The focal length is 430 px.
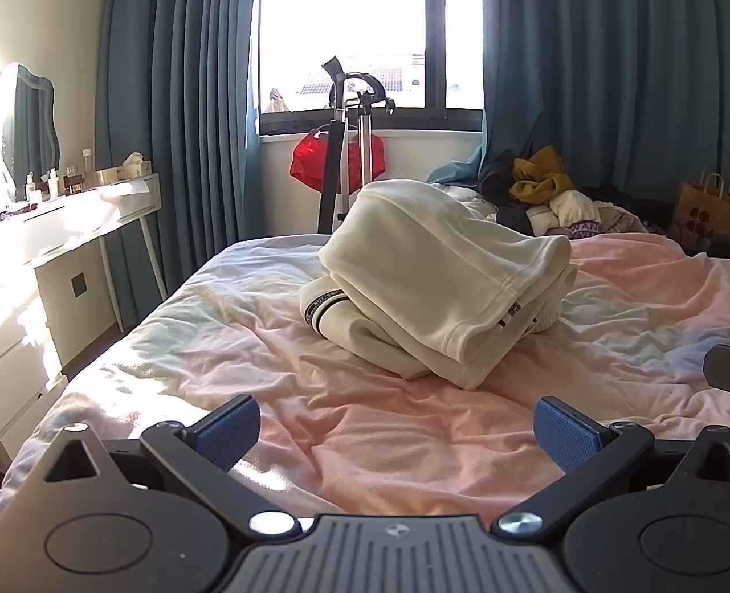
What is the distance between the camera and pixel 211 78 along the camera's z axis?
1.634m

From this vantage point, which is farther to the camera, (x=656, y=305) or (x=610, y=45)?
(x=610, y=45)

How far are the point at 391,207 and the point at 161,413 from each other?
35.3 cm

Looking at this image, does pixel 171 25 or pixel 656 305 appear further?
pixel 171 25

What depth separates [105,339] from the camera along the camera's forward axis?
1886 mm

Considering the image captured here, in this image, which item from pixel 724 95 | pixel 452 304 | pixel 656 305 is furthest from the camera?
pixel 724 95

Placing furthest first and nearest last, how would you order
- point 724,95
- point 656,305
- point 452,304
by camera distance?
point 724,95
point 656,305
point 452,304

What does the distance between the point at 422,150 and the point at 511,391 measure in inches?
60.69

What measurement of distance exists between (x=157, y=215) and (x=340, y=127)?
4.060 ft

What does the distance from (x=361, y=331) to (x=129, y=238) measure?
1.911 metres

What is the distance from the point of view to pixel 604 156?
1613 mm

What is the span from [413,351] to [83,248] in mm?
1936

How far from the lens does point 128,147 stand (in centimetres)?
176.2

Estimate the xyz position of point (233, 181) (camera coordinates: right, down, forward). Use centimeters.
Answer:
(-58.9, -50.6, 179.0)

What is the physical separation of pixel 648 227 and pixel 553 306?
1.371 m

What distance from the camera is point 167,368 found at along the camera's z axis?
0.430m

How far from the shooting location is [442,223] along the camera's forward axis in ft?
1.617

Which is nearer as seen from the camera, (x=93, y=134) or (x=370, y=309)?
(x=370, y=309)

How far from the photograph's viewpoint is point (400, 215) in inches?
20.16

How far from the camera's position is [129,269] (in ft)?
6.454

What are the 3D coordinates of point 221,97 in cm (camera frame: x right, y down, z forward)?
(-64.4, -86.5, 166.0)

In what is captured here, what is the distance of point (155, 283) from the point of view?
1970mm

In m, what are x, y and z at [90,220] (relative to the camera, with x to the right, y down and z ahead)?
(-0.994, -0.269, 1.296)
